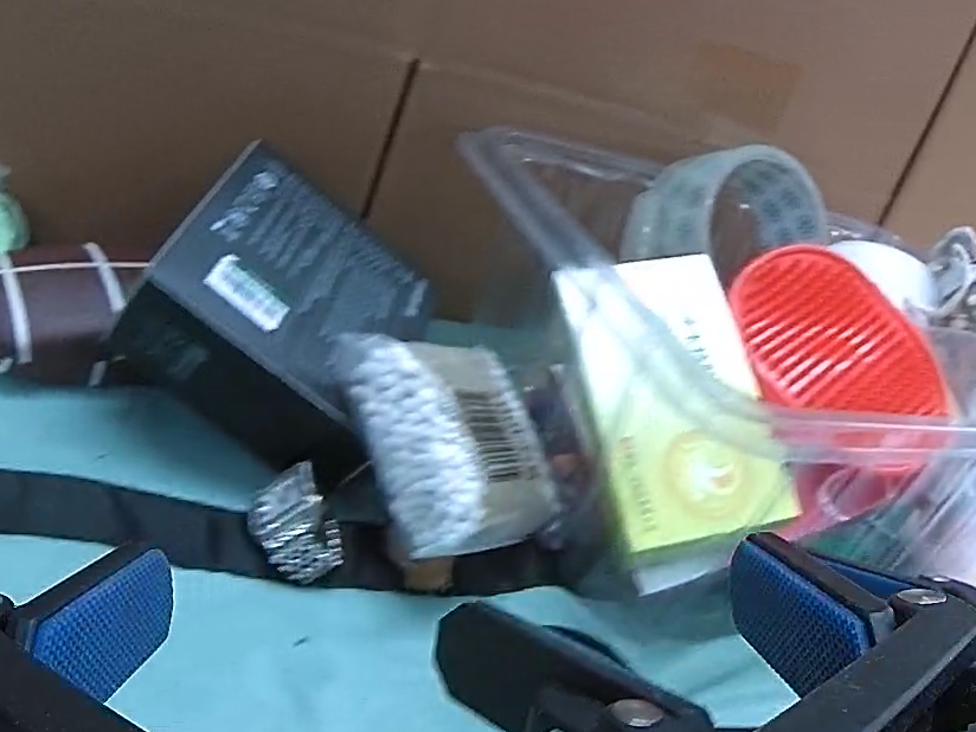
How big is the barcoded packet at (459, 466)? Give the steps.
True span ≈ 7.6 cm
Endpoints: (415, 342), (488, 548)
Span in pixels = √((488 − 415)² + (548 − 342)²) = 219 px
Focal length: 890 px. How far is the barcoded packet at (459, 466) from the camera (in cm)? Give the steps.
Depth = focal length × true span / span in pixels = 890 × 7.6 / 219 = 30.9 cm
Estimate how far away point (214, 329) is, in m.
0.289
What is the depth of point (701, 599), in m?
0.341
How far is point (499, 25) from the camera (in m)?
0.389
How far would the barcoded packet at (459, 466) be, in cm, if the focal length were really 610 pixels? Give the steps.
Depth = focal length × true span / span in pixels = 610 × 7.6 / 219 = 21.2 cm
